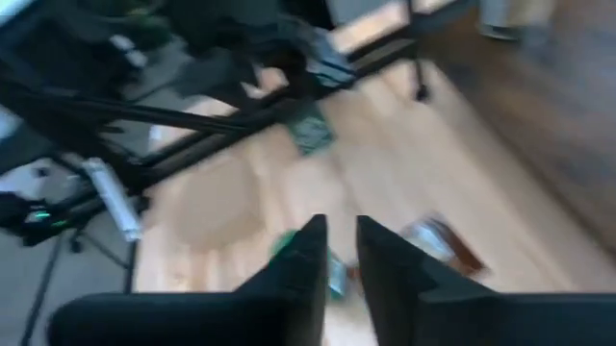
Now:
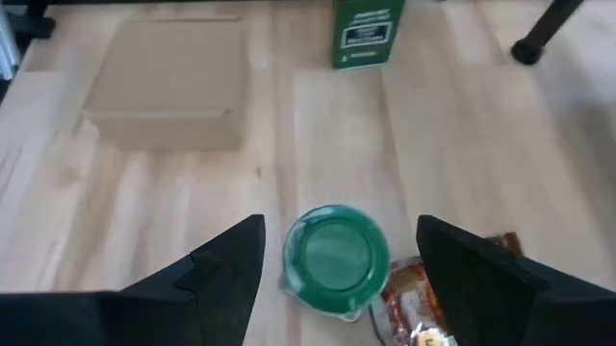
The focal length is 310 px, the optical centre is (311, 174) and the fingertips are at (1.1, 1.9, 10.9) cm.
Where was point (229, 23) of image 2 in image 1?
[235, 161]
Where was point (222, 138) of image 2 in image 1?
[251, 225]
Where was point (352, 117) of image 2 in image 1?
[324, 183]
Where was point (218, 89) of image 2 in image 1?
[238, 200]
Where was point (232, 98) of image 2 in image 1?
[245, 201]
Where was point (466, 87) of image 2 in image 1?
[389, 132]
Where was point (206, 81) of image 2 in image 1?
[231, 197]
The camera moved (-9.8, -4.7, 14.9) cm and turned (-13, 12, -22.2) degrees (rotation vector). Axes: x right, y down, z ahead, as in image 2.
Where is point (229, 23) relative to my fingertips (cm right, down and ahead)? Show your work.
In image 1: (235, 161)
Lens distortion: small
Without the rotation = (235, 161) rotated by (13, -12, 22.2) degrees = (184, 41)
Shift in x = 184 - 229 = -45 px
Pixels from centre = 184 - 311 = -127 px
Depth = (focal length × move right - pixels from centre × move ahead) / shift = (310 × (-9.8) - (-127) × 14.9) / (-45) = (-3038 - (-1892.3)) / (-45) = -1145.7 / (-45) = 25.5 cm
Right of the camera ≈ -6.9 cm
Down from the camera ≈ -12.6 cm
Offset = (right, down, depth) - fingertips = (-6.9, -12.6, 25.5) - (1.1, 1.9, 10.9) = (-8.0, -14.5, 14.6) cm
Is that point where the fingertips would close? no
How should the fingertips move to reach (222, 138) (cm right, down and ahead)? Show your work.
In image 1: (251, 225)
Lens distortion: small
Without the rotation = (251, 225) rotated by (13, -12, 22.2) degrees = (179, 115)
Shift in x = 179 - 222 = -43 px
Pixels from centre = 179 - 311 = -132 px
Depth = (focal length × move right - pixels from centre × move ahead) / shift = (310 × (-9.8) - (-132) × 14.9) / (-43) = (-3038 - (-1966.8)) / (-43) = -1071.2 / (-43) = 24.9 cm
Right of the camera = (x - centre x) × depth / focal length = (222 - 311) × 24.9 / 310 = -7.1 cm
Down from the camera = (y - centre y) × depth / focal length = (138 - 174) × 24.9 / 310 = -2.9 cm
Offset = (right, down, depth) - fingertips = (-7.1, -2.9, 24.9) - (1.1, 1.9, 10.9) = (-8.2, -4.8, 14.0) cm
Is that point where the fingertips would close? no
